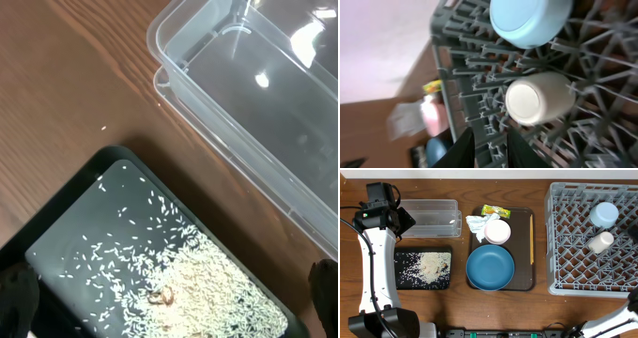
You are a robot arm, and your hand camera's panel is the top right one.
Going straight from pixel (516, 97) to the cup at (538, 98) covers 3 centimeters.
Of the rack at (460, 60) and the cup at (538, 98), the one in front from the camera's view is the cup.
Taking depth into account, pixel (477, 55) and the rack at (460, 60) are 5 centimeters apart.
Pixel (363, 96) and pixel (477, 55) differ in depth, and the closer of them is pixel (477, 55).
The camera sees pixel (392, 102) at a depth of 120 centimeters.
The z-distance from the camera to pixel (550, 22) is 19 centimeters.
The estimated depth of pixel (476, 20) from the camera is 27 centimeters.
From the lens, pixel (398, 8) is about 45 centimeters away.
